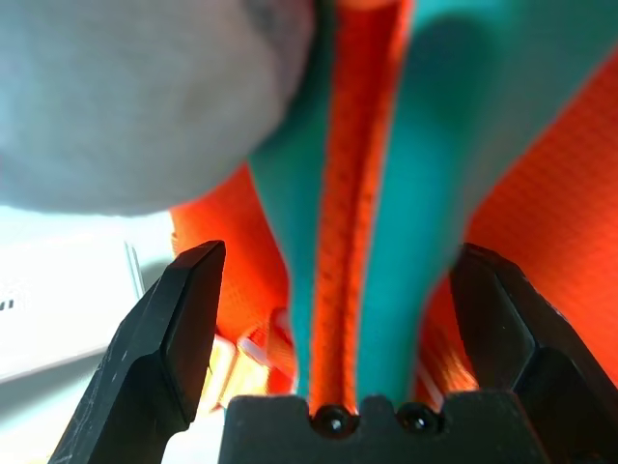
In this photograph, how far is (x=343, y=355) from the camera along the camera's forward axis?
104 mm

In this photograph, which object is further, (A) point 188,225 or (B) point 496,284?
(A) point 188,225

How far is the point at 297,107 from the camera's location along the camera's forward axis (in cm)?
8.6

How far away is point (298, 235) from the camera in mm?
98

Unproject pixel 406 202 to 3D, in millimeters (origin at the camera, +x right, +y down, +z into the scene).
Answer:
(22, -6, 83)

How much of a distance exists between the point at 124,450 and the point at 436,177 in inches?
3.12

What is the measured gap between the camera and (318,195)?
0.290 ft

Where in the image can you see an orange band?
(367,192)

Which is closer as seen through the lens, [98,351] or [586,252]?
[586,252]

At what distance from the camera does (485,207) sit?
0.102 metres

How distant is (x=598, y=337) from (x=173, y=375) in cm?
12.0

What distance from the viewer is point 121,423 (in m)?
0.065

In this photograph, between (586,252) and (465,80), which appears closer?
(465,80)

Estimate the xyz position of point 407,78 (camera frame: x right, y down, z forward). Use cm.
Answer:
(2.0, -2.9, 7.2)

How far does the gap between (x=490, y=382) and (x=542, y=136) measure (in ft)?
0.202

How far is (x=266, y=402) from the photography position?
0.061 metres

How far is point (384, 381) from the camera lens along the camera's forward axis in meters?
0.106

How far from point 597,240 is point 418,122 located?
0.066 m
